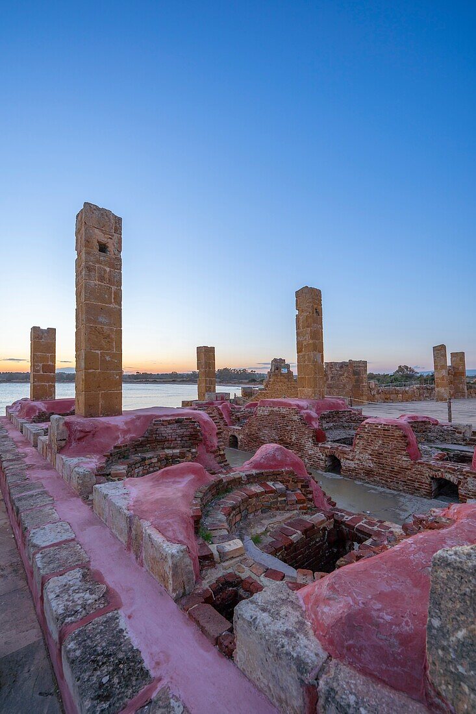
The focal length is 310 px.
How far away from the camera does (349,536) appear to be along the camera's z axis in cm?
417

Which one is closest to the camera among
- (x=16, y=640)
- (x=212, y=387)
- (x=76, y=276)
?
(x=16, y=640)

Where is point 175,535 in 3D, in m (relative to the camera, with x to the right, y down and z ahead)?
(-0.45, 1.30, 2.28)

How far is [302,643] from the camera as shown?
1.33m

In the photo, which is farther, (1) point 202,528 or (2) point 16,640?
(1) point 202,528

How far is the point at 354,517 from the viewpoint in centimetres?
433

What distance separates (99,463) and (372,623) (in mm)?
3897

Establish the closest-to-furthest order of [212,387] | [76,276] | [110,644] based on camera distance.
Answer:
[110,644] → [76,276] → [212,387]

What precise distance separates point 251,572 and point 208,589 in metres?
0.52

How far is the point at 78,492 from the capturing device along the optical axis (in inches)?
146

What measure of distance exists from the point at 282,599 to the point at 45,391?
1191 cm

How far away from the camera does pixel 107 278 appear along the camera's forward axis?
20.0ft

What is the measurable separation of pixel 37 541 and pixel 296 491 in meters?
3.28

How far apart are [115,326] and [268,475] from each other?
4039 millimetres

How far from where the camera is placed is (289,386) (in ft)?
52.0

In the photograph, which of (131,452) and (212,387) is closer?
(131,452)

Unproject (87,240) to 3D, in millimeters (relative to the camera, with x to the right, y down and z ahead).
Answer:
(-2820, -2191, 5883)

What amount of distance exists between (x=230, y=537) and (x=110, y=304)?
485cm

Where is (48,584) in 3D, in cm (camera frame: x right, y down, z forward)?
(-122, 147, 202)

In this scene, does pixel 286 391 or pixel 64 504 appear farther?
pixel 286 391

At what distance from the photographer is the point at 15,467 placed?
4848 mm

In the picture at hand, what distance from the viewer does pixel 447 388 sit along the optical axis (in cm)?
1805

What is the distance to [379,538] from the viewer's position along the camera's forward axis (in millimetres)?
3732
